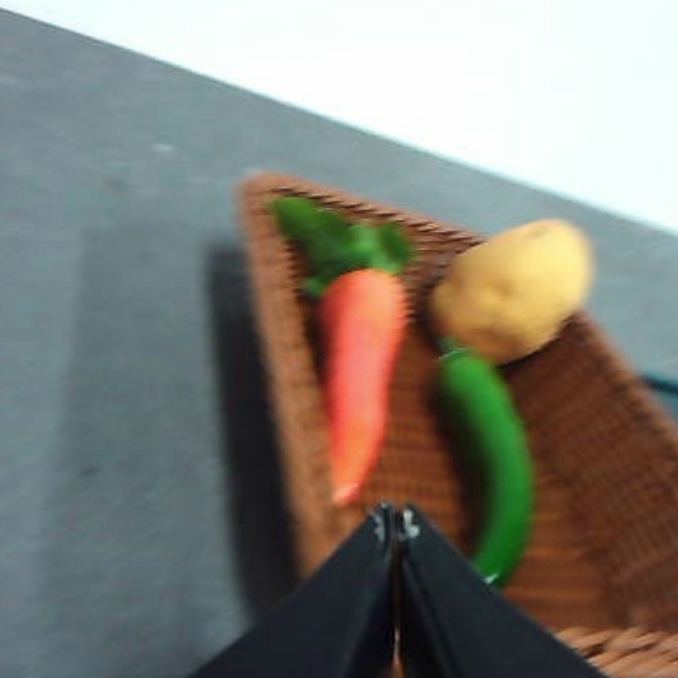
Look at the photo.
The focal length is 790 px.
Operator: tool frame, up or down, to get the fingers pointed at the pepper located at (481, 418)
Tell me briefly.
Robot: The gripper should go down.
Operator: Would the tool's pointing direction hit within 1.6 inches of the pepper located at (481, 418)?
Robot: No
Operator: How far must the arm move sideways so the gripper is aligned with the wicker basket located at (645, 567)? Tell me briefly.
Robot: Close to 4.1 inches to the right.
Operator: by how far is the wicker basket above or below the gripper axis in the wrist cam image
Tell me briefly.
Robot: Should be 4.7 inches down.
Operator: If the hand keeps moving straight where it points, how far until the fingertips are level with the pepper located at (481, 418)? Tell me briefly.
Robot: Roughly 7.9 inches ahead of the tips.
